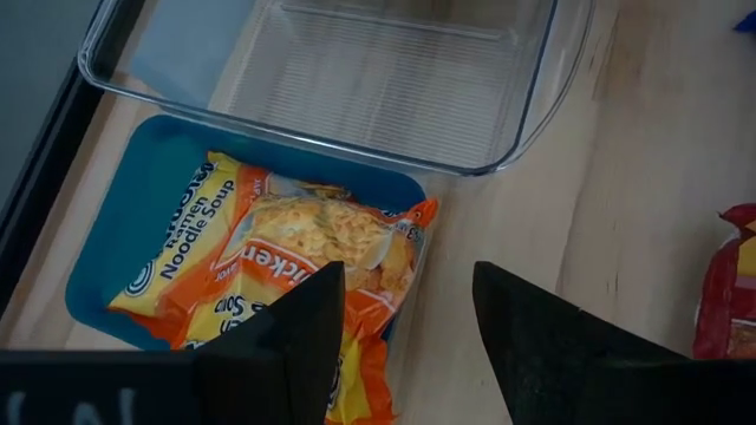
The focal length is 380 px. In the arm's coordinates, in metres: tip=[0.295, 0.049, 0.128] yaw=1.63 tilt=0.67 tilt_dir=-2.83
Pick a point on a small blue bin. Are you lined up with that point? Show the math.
Small blue bin: at (96, 272)
Going straight down, the gripper lands at: (440, 310)
Gap right in the picture ≈ -0.192 m
Gap up in the picture ≈ 0.019 m
Picture right, in the arm's axes = (cos(yaw), sin(yaw)) = (cos(1.63), sin(1.63)) = (-0.059, 0.998)
Picture up, in the arm's axes = (-sin(yaw), cos(yaw)) = (-0.998, -0.059)
Move = gap right · picture right + gap up · picture up = -0.192 · (-0.059, 0.998) + 0.019 · (-0.998, -0.059) = (-0.008, -0.193) m
Target = tip + move = (0.295, 0.049) + (-0.008, -0.193) = (0.287, -0.144) m
Distance to move = √((-0.008)² + (-0.193)²) = 0.193 m
Lined up (within 0.02 m)? 0.193 ≥ 0.02, so no
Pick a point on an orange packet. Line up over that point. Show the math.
Orange packet: at (295, 247)
Going straight down, the gripper lands at: (440, 310)
Gap right in the picture ≈ -0.059 m
Gap up in the picture ≈ 0.024 m
Picture right, in the arm's axes = (cos(yaw), sin(yaw)) = (cos(1.63), sin(1.63)) = (-0.059, 0.998)
Picture up, in the arm's axes = (-sin(yaw), cos(yaw)) = (-0.998, -0.059)
Move = gap right · picture right + gap up · picture up = -0.059 · (-0.059, 0.998) + 0.024 · (-0.998, -0.059) = (-0.020, -0.060) m
Target = tip + move = (0.295, 0.049) + (-0.020, -0.060) = (0.275, -0.011) m
Distance to move = √((-0.020)² + (-0.060)²) = 0.063 m
Lined up already (within 0.02 m)? 0.063 ≥ 0.02, so no
